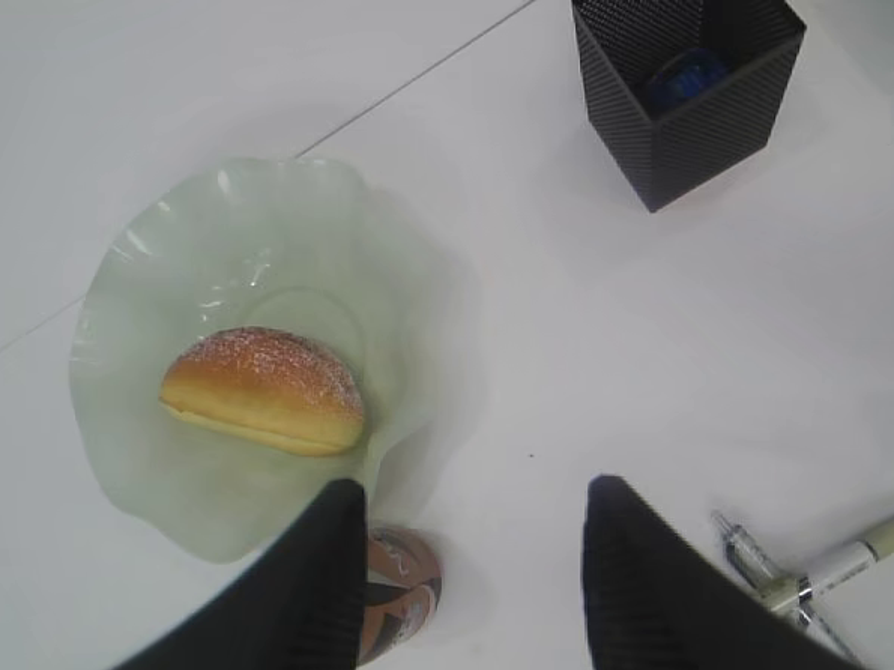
Relative to the jaws, the side-to-side position of the coffee bottle is 3cm to the left.
Measured against the claw, the holder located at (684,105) lies right.
Counting only the direction the gripper points, the holder is ahead of the jaw tips by 22cm.
Ignoring sideways offset, the pale green wavy plate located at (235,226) is ahead of the fingertips along the gripper's axis by 33cm.
The approach depth from the fingertips to the bread is about 24cm.
Projected onto the approach axis, the distance from the fingertips to the coffee bottle comes to 18cm.
I need to move sideways to line up with the pale green wavy plate, and the move is 14cm to the left.
